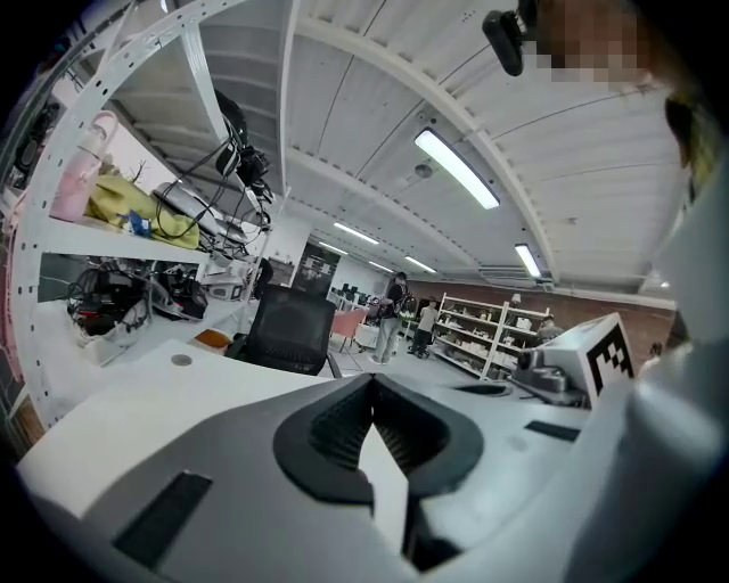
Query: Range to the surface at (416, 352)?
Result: 4.32 m
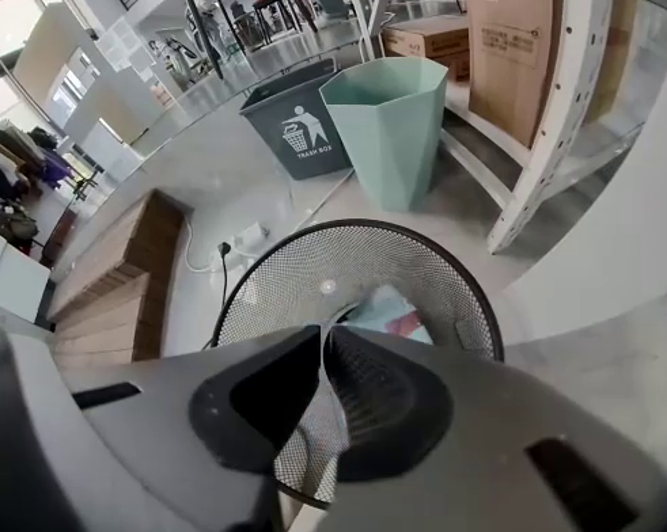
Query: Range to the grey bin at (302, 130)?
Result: 0.45 m
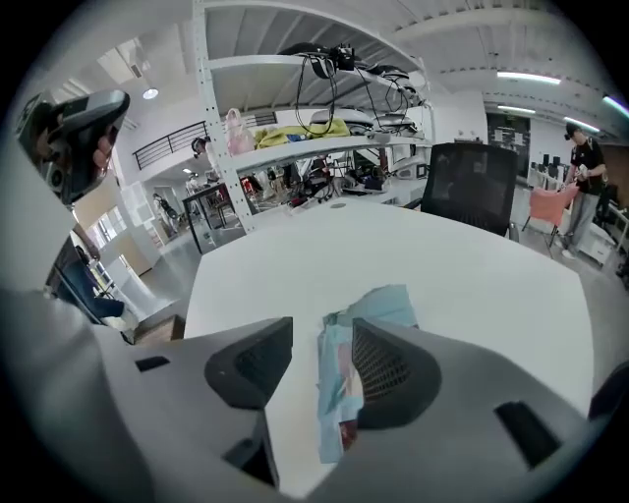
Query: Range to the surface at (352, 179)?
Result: 1.06 m
